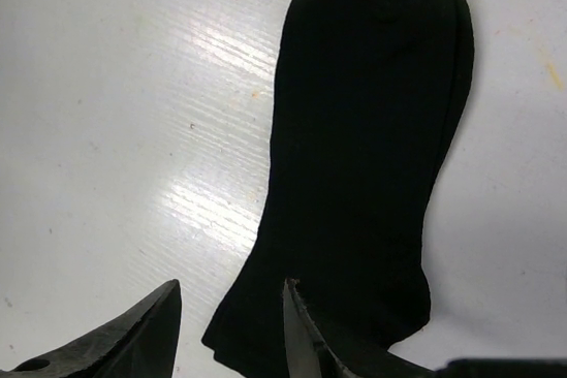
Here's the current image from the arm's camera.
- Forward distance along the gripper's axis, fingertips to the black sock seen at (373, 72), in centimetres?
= 11.0
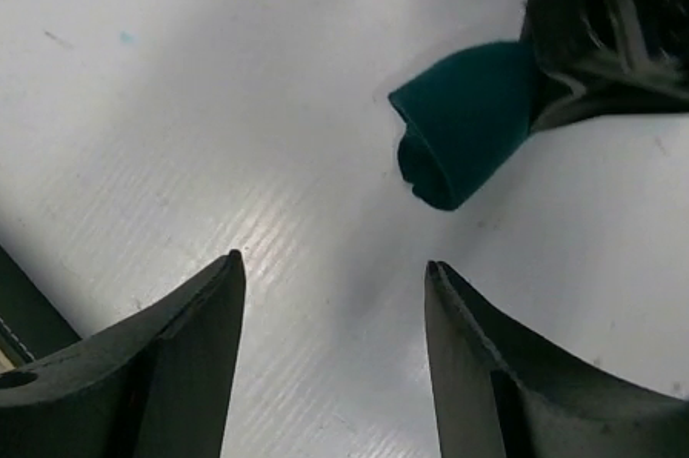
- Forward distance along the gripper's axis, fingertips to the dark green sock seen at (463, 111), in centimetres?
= 9.6
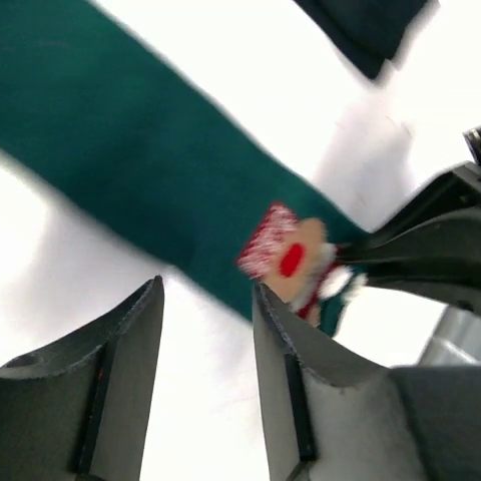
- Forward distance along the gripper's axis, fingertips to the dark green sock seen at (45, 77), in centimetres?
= 7.9
